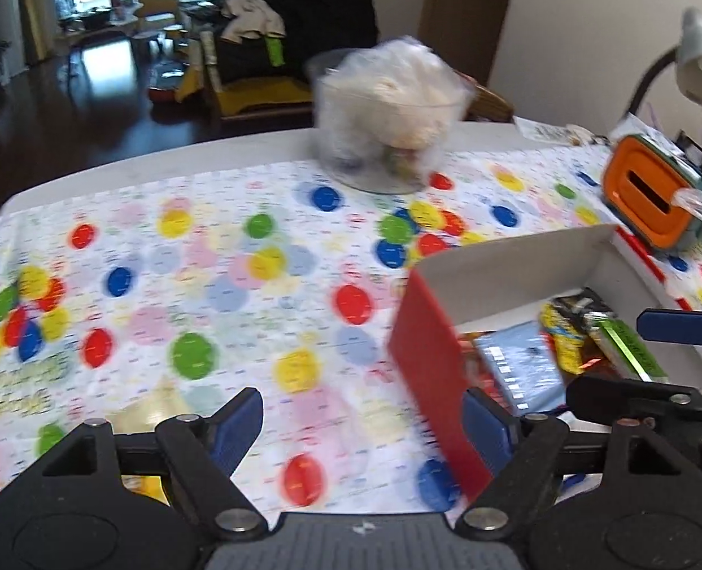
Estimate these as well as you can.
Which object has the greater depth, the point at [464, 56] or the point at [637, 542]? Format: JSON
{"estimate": "point at [464, 56]"}

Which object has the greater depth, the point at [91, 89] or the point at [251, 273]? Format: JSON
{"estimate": "point at [91, 89]"}

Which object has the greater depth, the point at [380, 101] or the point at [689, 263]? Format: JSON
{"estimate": "point at [689, 263]"}

